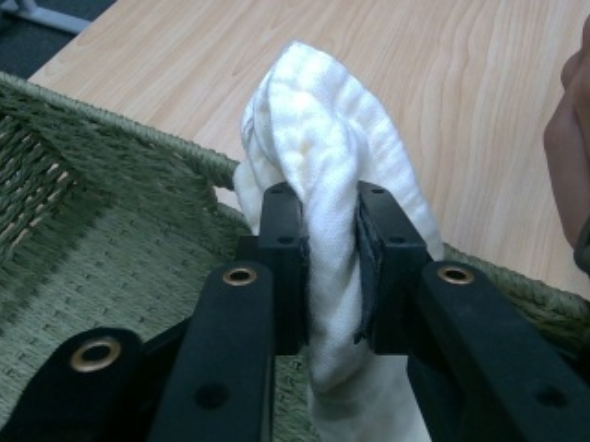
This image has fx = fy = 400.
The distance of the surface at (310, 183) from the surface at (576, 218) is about 3 inches.
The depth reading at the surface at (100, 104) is 14 inches.
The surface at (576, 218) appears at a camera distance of 5 inches.
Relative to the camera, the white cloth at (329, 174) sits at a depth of 4 inches.
